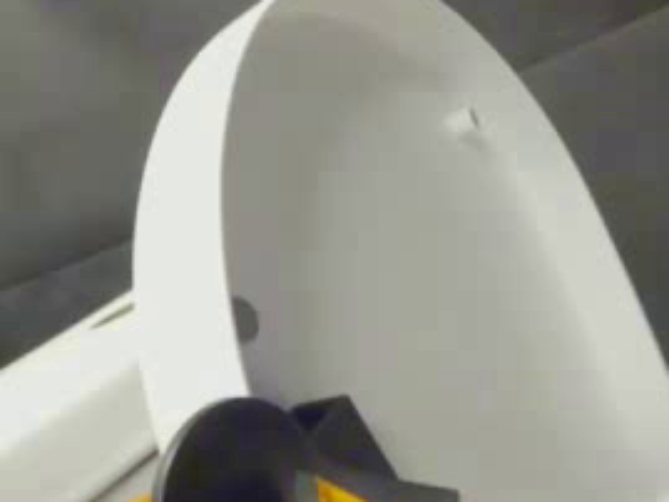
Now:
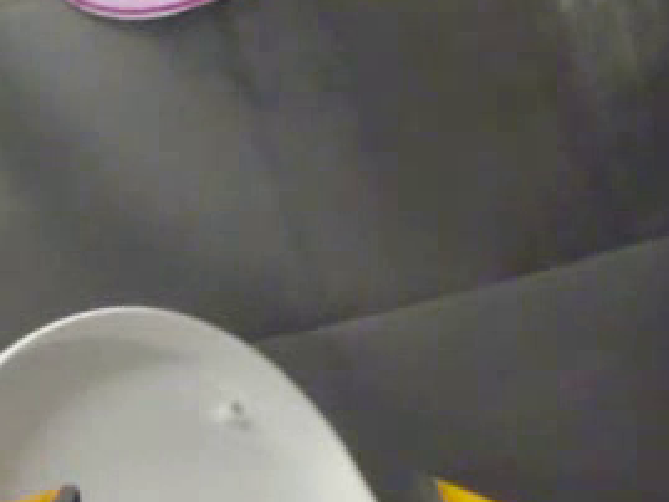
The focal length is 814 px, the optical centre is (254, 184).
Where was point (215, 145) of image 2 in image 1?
out of view
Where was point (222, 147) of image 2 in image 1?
out of view
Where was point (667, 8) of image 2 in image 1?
out of view
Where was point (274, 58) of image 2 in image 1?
out of view
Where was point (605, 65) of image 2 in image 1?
out of view
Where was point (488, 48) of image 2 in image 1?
out of view
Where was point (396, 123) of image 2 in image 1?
out of view
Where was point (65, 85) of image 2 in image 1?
out of view
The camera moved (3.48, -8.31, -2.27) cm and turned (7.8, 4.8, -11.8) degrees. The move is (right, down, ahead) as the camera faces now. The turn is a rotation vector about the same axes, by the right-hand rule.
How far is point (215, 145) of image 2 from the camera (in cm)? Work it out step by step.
Match in image 1: out of view, so can't triangulate
Depth ≈ 65.2 cm
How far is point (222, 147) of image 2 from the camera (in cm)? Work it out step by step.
Match in image 1: out of view, so can't triangulate
Depth ≈ 65.1 cm
